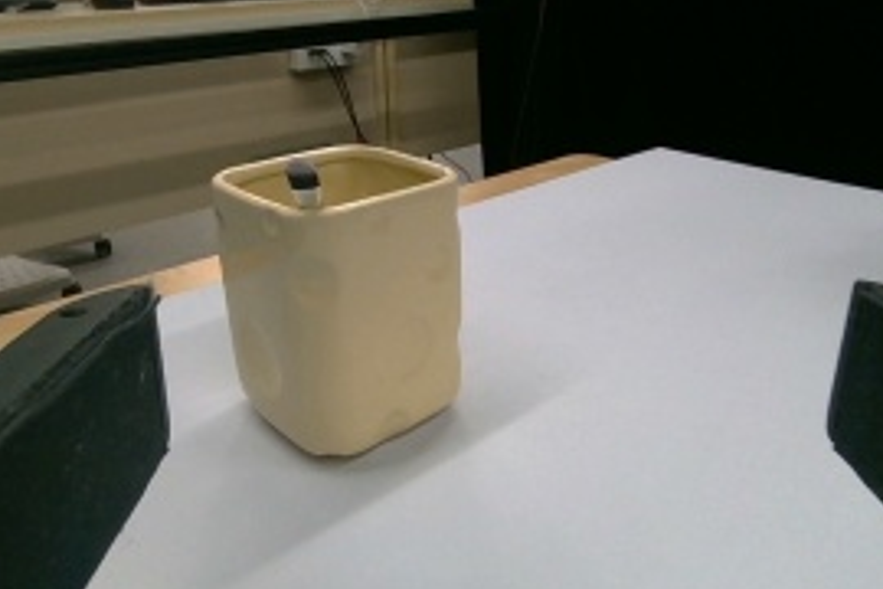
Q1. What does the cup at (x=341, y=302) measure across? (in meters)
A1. Probably around 0.097 m.

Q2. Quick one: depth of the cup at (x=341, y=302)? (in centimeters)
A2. 26.0 cm.

